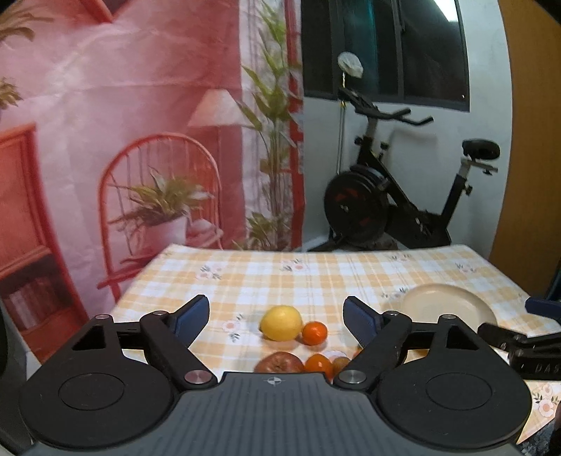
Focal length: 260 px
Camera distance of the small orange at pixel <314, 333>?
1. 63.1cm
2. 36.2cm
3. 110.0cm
2
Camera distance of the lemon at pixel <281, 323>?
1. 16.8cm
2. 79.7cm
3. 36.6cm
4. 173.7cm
3
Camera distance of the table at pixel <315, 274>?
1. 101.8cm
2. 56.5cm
2
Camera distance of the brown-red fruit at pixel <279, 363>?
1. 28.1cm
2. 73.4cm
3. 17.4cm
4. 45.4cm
1
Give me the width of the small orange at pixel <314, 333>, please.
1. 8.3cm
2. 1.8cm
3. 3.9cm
3
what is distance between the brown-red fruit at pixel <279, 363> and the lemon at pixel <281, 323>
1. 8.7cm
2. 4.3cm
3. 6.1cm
1
